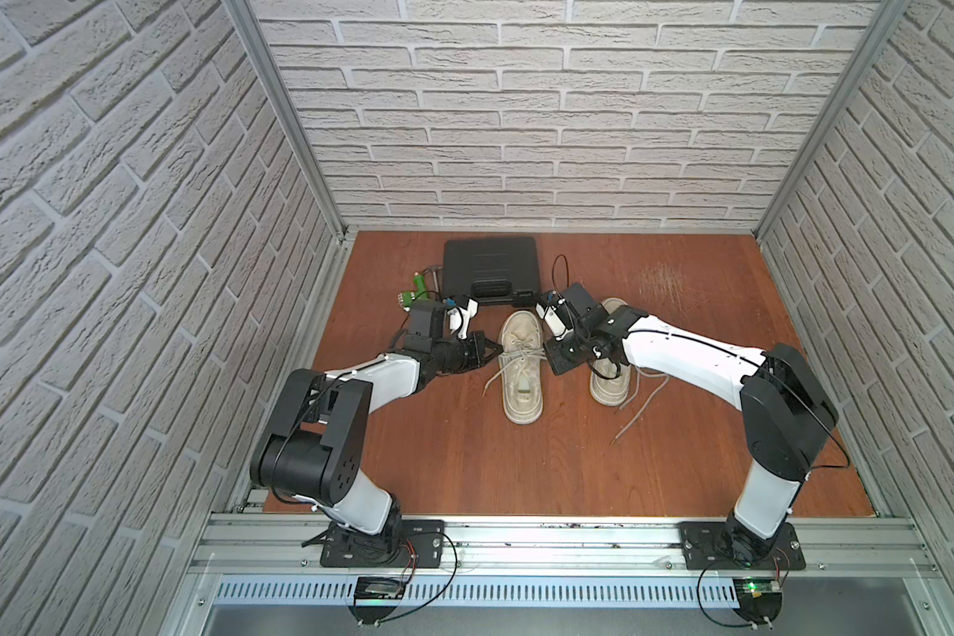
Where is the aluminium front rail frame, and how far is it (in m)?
(873, 577), 0.753 m
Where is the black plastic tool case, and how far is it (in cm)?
(499, 267), 110.1 cm
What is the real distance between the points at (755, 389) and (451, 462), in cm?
58.9
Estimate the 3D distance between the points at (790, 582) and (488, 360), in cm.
61.9
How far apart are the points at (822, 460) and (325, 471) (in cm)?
88.0
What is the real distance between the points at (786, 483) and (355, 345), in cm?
84.5
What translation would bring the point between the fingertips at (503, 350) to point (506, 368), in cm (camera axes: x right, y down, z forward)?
0.6, 3.7, 0.3
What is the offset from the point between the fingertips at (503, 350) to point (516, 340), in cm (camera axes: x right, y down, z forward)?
2.7, -1.5, 4.3
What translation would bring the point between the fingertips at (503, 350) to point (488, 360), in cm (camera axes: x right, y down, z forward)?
-2.5, 1.0, -5.8
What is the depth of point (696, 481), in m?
0.83
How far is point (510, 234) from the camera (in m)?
1.22
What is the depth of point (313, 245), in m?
1.14
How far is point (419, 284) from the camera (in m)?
1.10
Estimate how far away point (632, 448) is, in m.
0.86
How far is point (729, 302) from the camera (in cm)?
108.7
